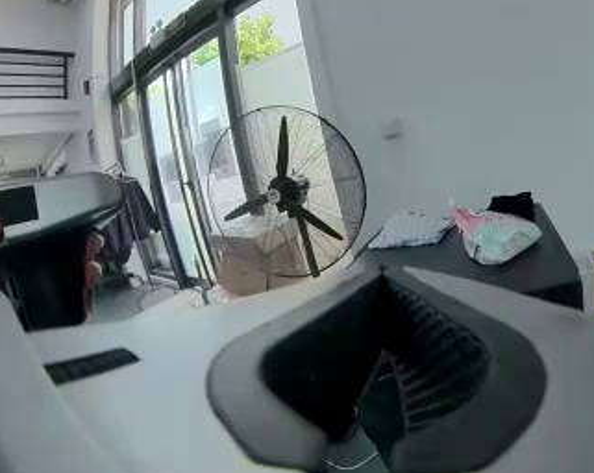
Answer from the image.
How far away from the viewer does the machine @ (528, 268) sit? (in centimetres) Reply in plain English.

Around 51.7 cm.

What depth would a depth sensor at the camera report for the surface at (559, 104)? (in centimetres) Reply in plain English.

I'd estimate 79.1 cm.

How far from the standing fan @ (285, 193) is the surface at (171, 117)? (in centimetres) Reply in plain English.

Roughly 238.7 cm in a straight line.

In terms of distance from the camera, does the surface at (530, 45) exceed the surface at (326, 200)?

No

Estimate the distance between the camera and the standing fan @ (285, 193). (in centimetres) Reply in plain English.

The depth is 140.3 cm.

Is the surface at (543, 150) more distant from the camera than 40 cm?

Yes

